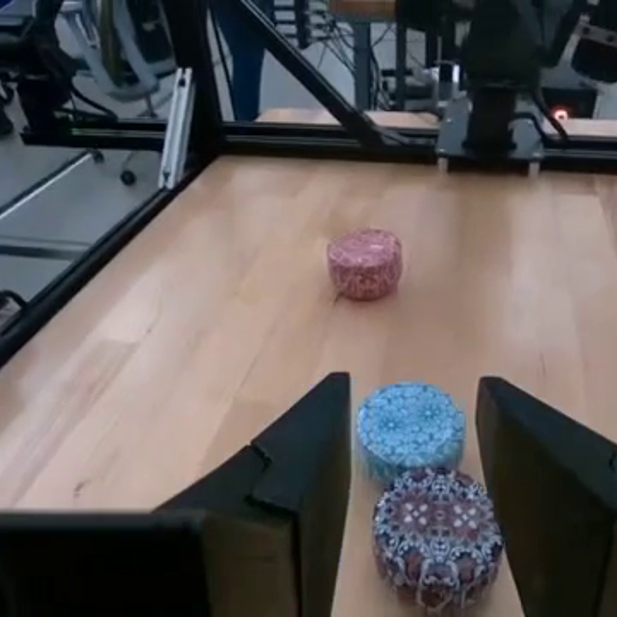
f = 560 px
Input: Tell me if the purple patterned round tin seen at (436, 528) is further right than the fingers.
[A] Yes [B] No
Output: [A] Yes
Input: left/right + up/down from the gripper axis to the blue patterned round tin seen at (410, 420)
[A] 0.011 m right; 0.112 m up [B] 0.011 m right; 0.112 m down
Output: [B] 0.011 m right; 0.112 m down
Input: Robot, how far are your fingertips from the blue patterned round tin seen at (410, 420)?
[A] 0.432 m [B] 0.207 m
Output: [B] 0.207 m
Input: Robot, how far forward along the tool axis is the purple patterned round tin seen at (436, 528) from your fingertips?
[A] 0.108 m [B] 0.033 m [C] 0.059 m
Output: [A] 0.108 m
